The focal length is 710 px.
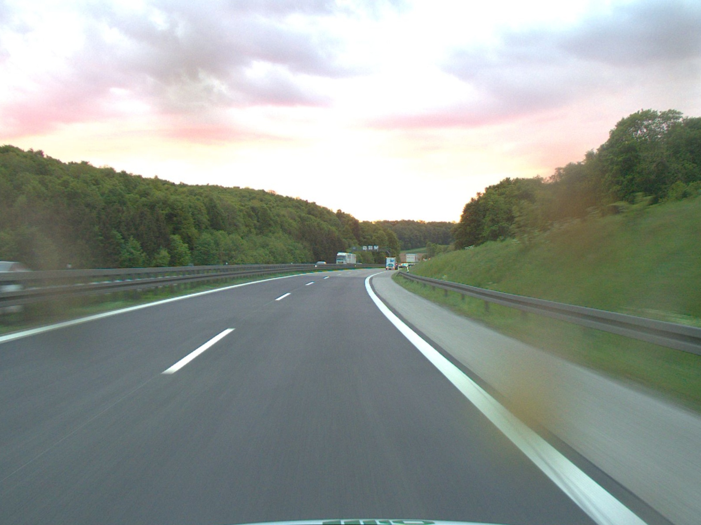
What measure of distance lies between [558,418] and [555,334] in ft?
20.2

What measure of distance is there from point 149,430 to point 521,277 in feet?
83.8

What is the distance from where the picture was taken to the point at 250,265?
53.4 metres

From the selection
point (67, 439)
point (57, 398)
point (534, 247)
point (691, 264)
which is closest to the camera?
point (67, 439)

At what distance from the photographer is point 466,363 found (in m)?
10.8

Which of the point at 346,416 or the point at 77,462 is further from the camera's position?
the point at 346,416

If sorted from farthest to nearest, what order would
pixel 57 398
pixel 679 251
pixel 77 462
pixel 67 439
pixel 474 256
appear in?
pixel 474 256 → pixel 679 251 → pixel 57 398 → pixel 67 439 → pixel 77 462

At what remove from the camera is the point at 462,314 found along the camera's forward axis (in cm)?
2087

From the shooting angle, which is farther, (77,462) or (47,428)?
(47,428)

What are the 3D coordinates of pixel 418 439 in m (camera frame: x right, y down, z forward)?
(0.59, 1.47, 6.18)

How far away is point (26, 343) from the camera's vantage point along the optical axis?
1262 cm

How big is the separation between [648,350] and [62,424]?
302 inches

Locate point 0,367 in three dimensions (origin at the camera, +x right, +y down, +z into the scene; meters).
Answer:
(-4.88, 1.40, 9.82)

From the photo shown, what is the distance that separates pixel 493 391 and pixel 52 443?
4958 millimetres

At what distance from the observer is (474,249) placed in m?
55.0

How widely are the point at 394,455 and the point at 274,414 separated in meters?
1.79

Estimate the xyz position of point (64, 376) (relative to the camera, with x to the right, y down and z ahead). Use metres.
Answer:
(-3.72, 1.42, 9.16)

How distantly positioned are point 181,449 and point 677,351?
6.80m

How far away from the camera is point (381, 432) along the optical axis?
638 centimetres

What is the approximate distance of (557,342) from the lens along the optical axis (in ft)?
41.7

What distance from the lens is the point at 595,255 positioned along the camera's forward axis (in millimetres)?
24869

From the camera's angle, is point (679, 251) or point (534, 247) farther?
point (534, 247)

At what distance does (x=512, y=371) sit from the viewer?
10.1 meters
